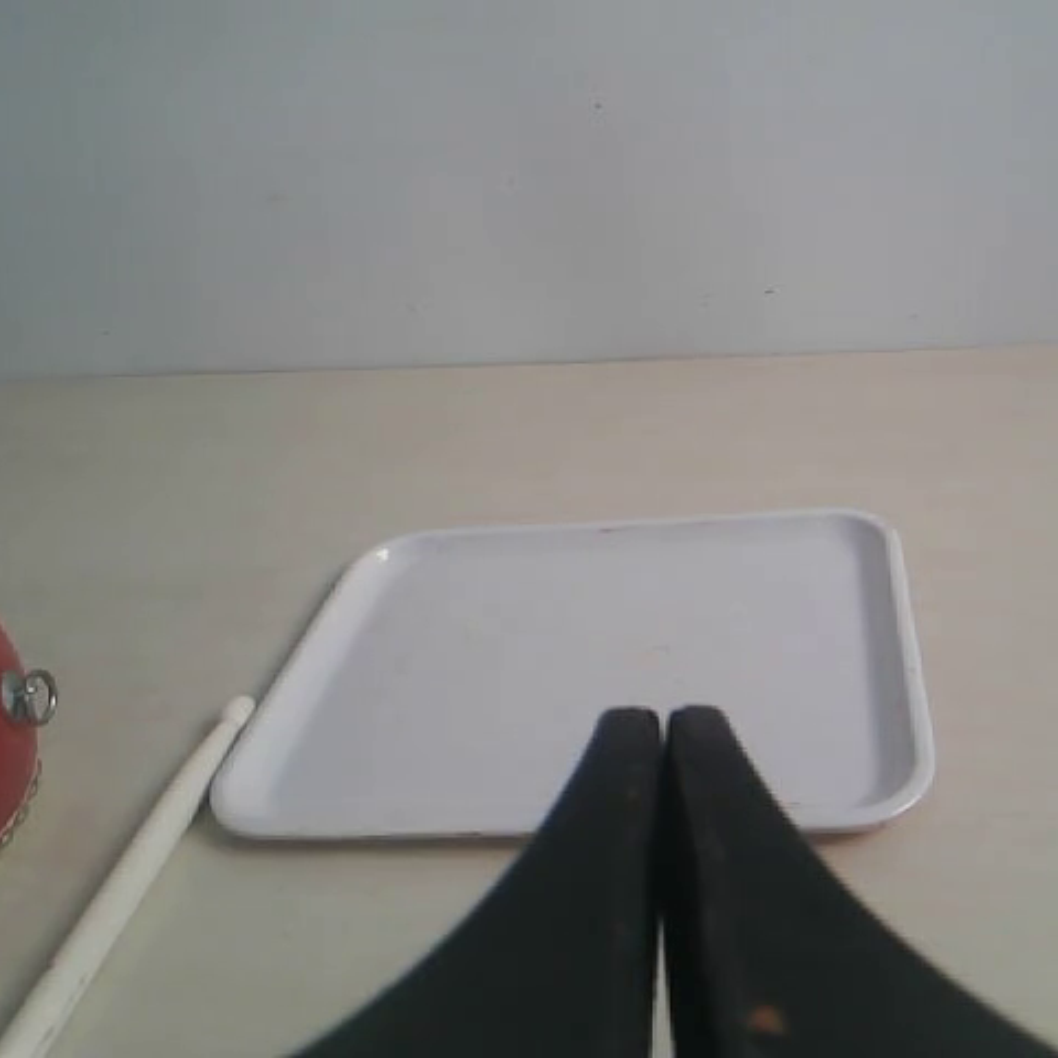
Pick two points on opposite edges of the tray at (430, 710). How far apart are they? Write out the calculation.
Real size ~ 26.1 cm
Edge pixels: (276, 680), (917, 669)
Size in the image = sqrt((917 - 276)**2 + (680 - 669)**2) = 641 px
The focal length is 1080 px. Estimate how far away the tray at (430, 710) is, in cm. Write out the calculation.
Depth = focal length * real size / size in the image = 1080 * 26.1 / 641 = 44.0 cm
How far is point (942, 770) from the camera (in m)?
0.38
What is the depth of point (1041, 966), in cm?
30.9
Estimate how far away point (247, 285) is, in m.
0.77
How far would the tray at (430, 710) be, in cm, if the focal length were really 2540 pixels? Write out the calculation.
Depth = focal length * real size / size in the image = 2540 * 26.1 / 641 = 103.4 cm
